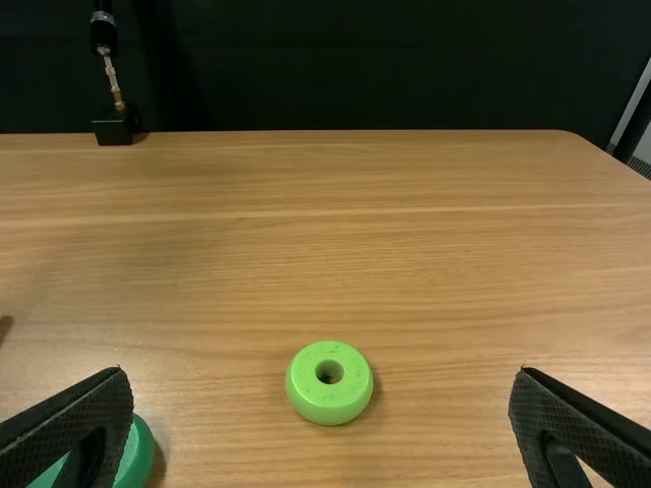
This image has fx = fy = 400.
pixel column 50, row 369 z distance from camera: 26 cm
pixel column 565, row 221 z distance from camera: 42 cm
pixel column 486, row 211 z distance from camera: 43 cm
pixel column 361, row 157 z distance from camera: 53 cm
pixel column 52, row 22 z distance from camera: 61 cm
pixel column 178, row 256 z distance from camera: 36 cm
